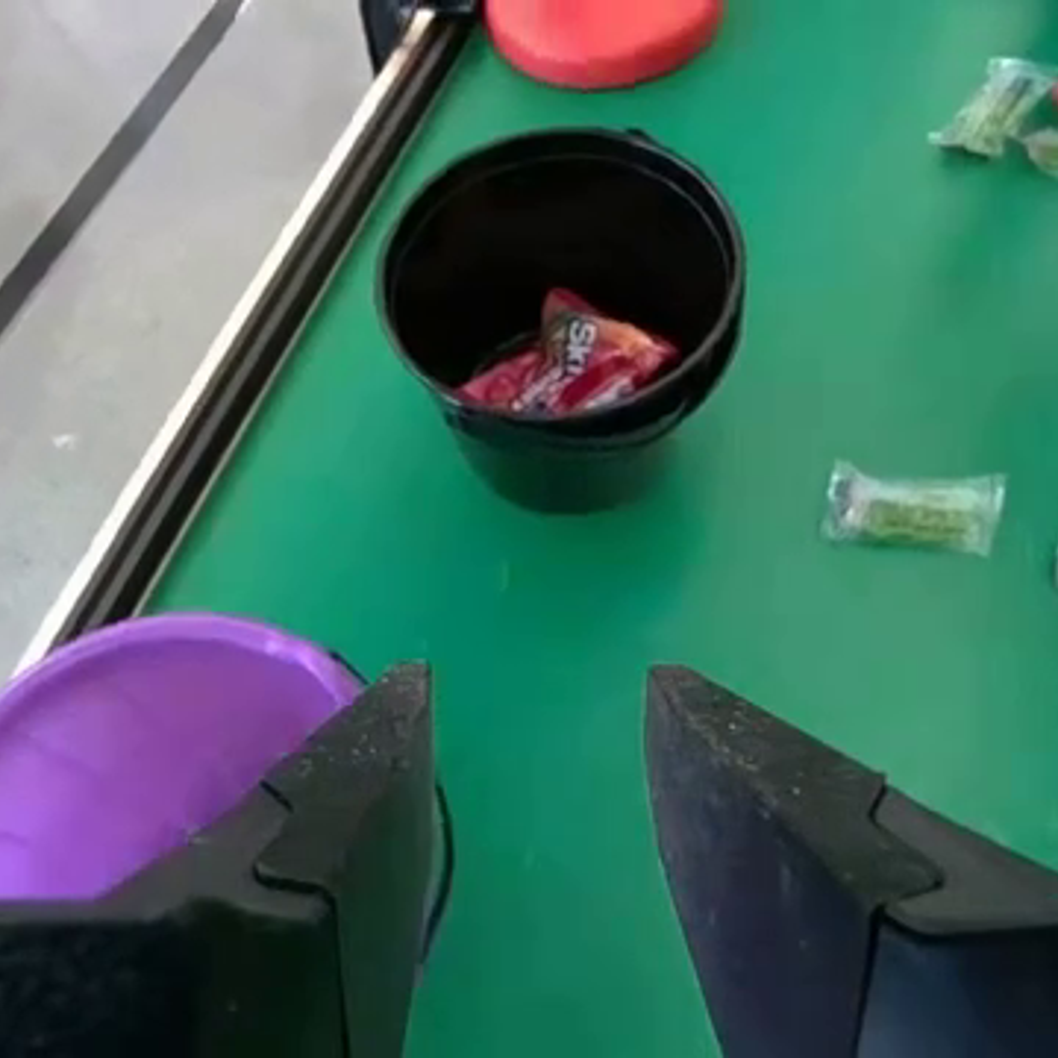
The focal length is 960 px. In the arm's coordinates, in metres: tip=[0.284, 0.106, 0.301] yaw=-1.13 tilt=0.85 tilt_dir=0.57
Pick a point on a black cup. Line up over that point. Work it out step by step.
Black cup: at (574, 210)
Going straight down, the gripper lands at: (600, 942)
Offset right in the image ≈ 0.013 m, ignoring height (the point only appears left of the landing spot because of the viewpoint)
Offset up in the image ≈ 0.302 m
Image right, in the arm's axes = (cos(yaw), sin(yaw)) = (cos(-1.13), sin(-1.13)) = (0.427, -0.904)
Image up, in the arm's axes = (-sin(yaw), cos(yaw)) = (0.904, 0.427)
Move = offset right × image right + offset up × image up = 0.013 × (0.427, -0.904) + 0.302 × (0.904, 0.427) = (0.279, 0.117) m
Target = tip + move = (0.284, 0.106) + (0.279, 0.117) = (0.563, 0.223) m
Length of the move = √(0.279² + 0.117²) = 0.303 m
Lined up before moving (within 0.02 m)? 0.303 ≥ 0.02, so no
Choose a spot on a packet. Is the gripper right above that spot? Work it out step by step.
Packet: at (921, 512)
Going straight down, the gripper lands at: (600, 942)
Offset right in the image ≈ 0.157 m
Offset up in the image ≈ 0.174 m
Image right, in the arm's axes = (cos(yaw), sin(yaw)) = (cos(-1.13), sin(-1.13)) = (0.427, -0.904)
Image up, in the arm's axes = (-sin(yaw), cos(yaw)) = (0.904, 0.427)
Move = offset right × image right + offset up × image up = 0.157 × (0.427, -0.904) + 0.174 × (0.904, 0.427) = (0.224, -0.068) m
Target = tip + move = (0.284, 0.106) + (0.224, -0.068) = (0.508, 0.038) m
Length of the move = √(0.224² + (-0.068)²) = 0.234 m
Lined up (within 0.02 m)? 0.234 ≥ 0.02, so no
